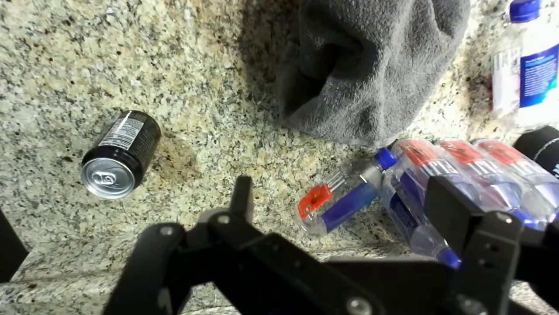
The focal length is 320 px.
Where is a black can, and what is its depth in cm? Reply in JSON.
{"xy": [126, 144], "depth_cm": 36.2}
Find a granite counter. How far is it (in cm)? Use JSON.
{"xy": [209, 87], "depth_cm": 43.5}
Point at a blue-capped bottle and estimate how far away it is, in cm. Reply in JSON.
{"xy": [539, 74], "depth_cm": 40.6}
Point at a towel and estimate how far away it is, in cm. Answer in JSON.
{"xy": [379, 74], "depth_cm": 31.9}
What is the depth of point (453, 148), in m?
0.487
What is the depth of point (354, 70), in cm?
33.5
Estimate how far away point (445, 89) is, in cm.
47.8
